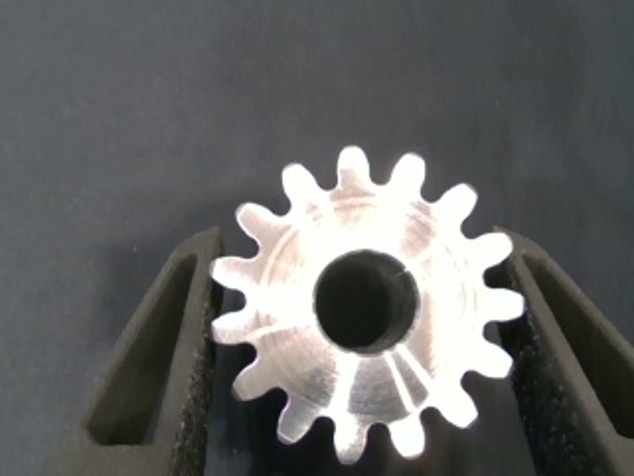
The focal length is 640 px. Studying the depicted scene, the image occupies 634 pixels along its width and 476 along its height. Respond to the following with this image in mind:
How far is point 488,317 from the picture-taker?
9.8cm

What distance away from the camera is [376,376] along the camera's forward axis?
0.097 m

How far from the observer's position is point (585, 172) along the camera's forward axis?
15.7cm

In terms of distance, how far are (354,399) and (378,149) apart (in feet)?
0.232

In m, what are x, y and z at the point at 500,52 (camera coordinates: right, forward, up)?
(0.043, 0.155, 0.043)

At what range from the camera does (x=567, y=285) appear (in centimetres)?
10.1

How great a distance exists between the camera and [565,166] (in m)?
0.156

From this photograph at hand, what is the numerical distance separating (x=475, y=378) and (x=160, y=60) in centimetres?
10.3

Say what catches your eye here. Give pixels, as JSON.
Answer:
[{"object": "larger gear", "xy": [360, 301]}]

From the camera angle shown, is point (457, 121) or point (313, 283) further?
point (457, 121)

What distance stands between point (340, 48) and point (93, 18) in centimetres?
5.6

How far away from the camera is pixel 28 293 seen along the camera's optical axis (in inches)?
5.52

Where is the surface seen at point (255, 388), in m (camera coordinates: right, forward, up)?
(-0.009, 0.097, -0.023)

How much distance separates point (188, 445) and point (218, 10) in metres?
0.103

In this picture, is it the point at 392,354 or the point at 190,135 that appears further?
the point at 190,135

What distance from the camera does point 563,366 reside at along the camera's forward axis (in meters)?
0.087

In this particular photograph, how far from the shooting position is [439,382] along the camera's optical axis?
97 mm
